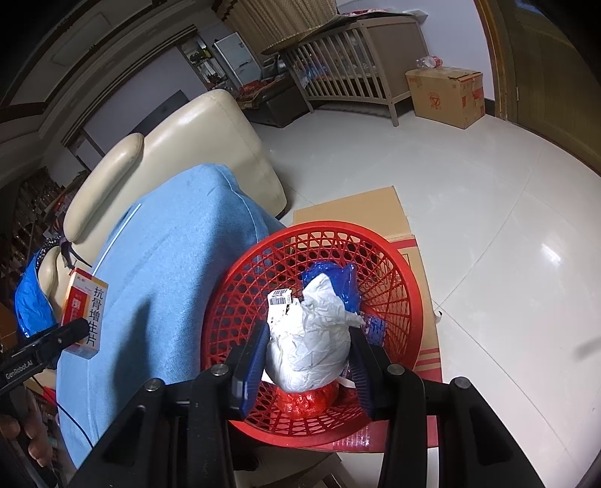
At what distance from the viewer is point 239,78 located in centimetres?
315.5

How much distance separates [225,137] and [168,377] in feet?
2.684

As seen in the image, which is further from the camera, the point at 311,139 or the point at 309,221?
the point at 311,139

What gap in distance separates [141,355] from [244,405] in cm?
24.0

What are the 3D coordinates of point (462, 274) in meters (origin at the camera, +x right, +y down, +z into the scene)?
(0.569, 0.036, 0.688)

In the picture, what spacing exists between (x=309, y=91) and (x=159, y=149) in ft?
6.389

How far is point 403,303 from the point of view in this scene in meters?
0.205

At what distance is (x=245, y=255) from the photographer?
0.969ft

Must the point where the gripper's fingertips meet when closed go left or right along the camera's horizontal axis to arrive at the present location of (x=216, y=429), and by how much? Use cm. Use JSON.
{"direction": "left", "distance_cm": 2.5}

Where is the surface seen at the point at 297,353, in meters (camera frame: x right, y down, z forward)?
(-0.003, 0.039, 0.096)

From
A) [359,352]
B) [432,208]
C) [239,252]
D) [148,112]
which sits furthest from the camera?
[148,112]

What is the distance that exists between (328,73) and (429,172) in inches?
51.50

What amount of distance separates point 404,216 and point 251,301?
306 millimetres

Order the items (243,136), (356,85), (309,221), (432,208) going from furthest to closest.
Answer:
(356,85) → (432,208) → (243,136) → (309,221)

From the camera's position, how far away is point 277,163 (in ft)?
5.683

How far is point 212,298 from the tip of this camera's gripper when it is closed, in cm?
18.2

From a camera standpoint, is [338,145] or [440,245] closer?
[440,245]

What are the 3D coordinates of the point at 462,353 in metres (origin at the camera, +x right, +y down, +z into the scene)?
(0.491, 0.275, 0.551)

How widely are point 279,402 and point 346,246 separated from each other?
0.194m

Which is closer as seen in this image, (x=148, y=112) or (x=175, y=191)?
(x=175, y=191)

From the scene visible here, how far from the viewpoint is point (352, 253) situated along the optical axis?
0.277m

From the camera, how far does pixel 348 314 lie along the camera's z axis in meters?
0.119

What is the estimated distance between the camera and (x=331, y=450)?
236 mm

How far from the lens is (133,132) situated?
9.780ft

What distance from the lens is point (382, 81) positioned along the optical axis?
1126 millimetres

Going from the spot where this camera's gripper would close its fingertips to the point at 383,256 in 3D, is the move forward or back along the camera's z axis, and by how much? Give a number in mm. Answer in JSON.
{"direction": "forward", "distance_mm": 98}

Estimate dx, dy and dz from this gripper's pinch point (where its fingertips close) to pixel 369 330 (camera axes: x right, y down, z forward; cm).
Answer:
(8.1, 4.5, 14.1)
